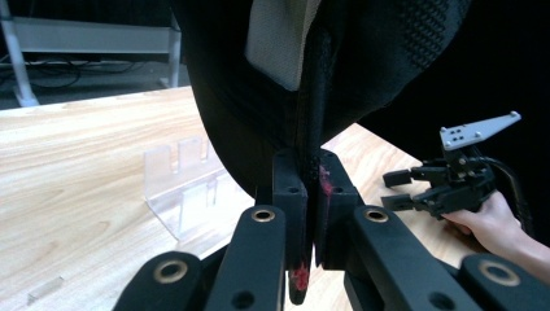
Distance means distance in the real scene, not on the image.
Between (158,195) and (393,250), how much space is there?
300mm

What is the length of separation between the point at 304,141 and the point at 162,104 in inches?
17.64

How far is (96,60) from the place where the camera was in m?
1.878

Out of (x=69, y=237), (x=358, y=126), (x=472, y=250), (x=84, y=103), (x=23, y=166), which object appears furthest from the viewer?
(x=358, y=126)

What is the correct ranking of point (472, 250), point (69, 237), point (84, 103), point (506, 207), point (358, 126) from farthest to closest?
1. point (358, 126)
2. point (84, 103)
3. point (472, 250)
4. point (506, 207)
5. point (69, 237)

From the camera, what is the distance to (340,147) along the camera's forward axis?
51.7 centimetres

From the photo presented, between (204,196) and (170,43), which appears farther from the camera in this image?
(170,43)

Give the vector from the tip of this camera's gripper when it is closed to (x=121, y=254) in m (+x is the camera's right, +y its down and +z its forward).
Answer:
(-0.149, 0.082, 0.140)

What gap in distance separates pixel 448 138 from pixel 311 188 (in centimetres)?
33.6

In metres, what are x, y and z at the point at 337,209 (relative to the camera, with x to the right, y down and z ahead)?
(0.017, 0.015, 0.078)

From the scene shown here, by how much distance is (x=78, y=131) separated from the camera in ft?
1.207

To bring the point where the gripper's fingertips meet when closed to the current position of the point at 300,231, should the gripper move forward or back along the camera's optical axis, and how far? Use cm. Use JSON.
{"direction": "back", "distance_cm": 3.3}

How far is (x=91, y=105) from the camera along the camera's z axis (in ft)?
1.382

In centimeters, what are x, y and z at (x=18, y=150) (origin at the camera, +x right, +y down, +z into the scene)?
(-29.0, -0.5, 31.6)

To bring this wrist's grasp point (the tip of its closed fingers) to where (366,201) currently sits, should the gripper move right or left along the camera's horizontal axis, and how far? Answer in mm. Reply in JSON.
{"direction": "right", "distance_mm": 123}

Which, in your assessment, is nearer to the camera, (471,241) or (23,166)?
(23,166)

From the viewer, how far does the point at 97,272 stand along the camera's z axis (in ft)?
0.776

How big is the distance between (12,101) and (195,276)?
1825mm

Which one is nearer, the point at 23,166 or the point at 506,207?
the point at 23,166

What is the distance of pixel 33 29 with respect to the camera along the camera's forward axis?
1.252 metres

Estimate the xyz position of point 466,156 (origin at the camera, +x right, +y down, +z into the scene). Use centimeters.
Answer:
(23.3, 0.0, 34.0)

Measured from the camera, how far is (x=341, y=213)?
0.258 ft

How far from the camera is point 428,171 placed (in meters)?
0.411

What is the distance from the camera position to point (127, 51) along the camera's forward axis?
156.8cm

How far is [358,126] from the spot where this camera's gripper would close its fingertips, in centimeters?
53.2

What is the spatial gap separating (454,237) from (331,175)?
402 mm

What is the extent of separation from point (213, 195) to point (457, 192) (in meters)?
0.292
